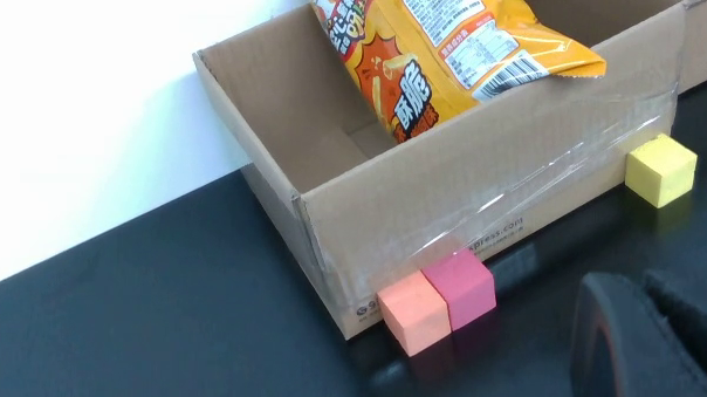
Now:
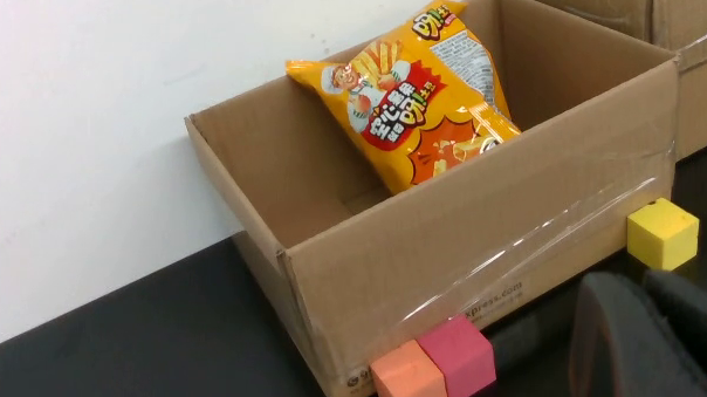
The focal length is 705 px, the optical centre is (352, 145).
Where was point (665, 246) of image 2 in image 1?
[663, 181]
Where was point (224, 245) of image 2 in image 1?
[233, 176]
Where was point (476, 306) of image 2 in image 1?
[479, 240]
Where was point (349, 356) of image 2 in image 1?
[359, 289]
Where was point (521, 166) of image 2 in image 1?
[527, 110]
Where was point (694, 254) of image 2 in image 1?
[690, 188]
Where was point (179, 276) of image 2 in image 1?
[191, 207]
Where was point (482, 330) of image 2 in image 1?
[484, 261]
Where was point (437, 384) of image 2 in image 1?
[440, 311]
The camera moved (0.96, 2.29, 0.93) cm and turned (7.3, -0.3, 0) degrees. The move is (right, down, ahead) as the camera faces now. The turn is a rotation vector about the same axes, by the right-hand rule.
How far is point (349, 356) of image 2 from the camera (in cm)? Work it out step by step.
In image 1: (359, 289)
Lens distortion: small
Corrected for the turn = (359, 289) rotated by (-7.3, 0.3, 0) degrees = (363, 386)
Parallax in y = 386 - 356 = 30 px
Pixels from centre = 386 - 145 = 241 px
Depth = (focal length * move down - pixels from centre * move ahead) / parallax = (705 * 2.29 - 241 * 0.93) / 30 = (1614.45 - 224.13) / 30 = 1390.32 / 30 = 46.3 cm
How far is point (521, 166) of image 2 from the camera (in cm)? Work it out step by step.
In image 1: (527, 110)
Lens distortion: small
Corrected for the turn = (527, 110) rotated by (-7.3, 0.3, 0) degrees = (531, 200)
Parallax in y = 200 - 166 = 34 px
Pixels from centre = 200 - 145 = 55 px
Depth = (focal length * move down - pixels from centre * move ahead) / parallax = (705 * 2.29 - 55 * 0.93) / 34 = (1614.45 - 51.15) / 34 = 1563.3 / 34 = 46.0 cm
